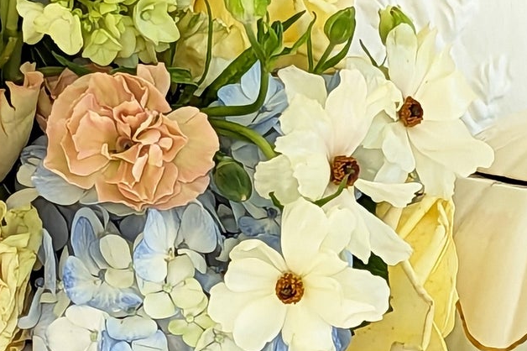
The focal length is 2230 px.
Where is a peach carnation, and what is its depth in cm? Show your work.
Pixel: (129, 140)
Edge pixels: (51, 111), (212, 169)
Apparent size = √((212 − 51)² + (169 − 111)²) = 171 px
Real size ≈ 5.8 cm
Distance from the camera = focal length × real size ÷ apparent size = 2230 × 5.8 ÷ 171 = 75.6 cm
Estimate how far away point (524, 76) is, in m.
1.070
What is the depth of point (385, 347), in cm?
85.1
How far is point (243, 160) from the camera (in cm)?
79.8
